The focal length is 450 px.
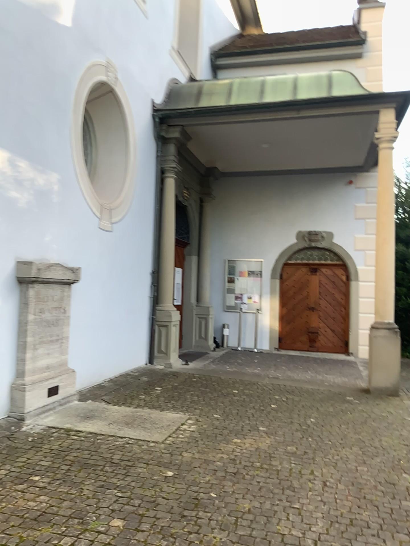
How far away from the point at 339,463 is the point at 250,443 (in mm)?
834

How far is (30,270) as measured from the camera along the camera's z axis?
484 cm

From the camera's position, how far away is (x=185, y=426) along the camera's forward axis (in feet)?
15.2

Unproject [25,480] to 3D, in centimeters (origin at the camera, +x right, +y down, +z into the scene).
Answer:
(-125, 149, 318)

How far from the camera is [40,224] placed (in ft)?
16.3

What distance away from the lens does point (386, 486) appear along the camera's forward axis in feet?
10.9

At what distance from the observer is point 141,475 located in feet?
11.0

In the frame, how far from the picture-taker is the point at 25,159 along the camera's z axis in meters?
4.73

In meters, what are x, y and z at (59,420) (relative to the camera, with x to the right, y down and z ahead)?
(-1.45, 1.55, 4.57)

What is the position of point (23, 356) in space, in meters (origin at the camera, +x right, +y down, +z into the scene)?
(-1.91, 0.94, 4.80)

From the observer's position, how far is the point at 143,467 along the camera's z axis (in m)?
3.52

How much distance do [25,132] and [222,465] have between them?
3761mm

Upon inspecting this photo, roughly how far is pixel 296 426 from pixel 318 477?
1.43m

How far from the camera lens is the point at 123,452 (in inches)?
151

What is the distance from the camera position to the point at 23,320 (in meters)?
4.82
